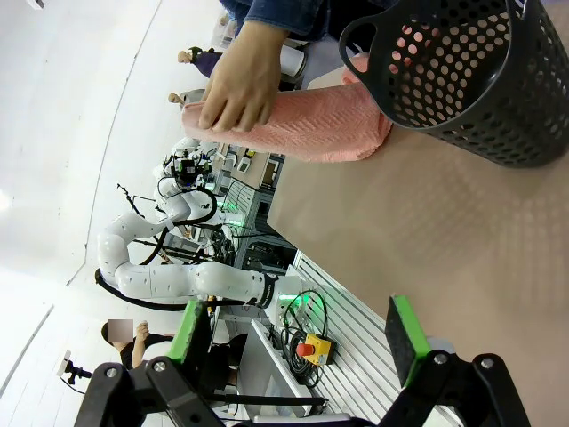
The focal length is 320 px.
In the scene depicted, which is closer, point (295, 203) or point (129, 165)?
point (295, 203)

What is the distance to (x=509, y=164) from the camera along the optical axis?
13.51 inches

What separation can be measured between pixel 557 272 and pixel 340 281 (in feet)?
1.55

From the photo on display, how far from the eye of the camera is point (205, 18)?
3.89 meters

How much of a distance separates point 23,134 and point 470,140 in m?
5.24

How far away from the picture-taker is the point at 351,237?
711 mm

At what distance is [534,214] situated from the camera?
32.6 centimetres

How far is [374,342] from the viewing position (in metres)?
0.74

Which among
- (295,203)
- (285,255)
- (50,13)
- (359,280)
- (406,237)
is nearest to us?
(406,237)

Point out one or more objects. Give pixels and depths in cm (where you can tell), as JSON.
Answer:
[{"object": "basket", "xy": [471, 71], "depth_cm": 40.4}, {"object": "towel", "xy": [302, 120]}]

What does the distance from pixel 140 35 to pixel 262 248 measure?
3.55m

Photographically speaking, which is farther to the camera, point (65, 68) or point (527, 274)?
point (65, 68)

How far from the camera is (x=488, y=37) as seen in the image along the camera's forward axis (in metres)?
0.35

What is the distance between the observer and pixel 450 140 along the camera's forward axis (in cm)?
32.2

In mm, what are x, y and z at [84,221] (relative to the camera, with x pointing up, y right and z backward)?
(-23, -2999, -4147)

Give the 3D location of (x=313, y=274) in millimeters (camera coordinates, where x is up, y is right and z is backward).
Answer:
(-193, 96, -1118)

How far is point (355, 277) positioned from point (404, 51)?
1.492 feet

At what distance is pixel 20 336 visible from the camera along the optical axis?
2397 millimetres
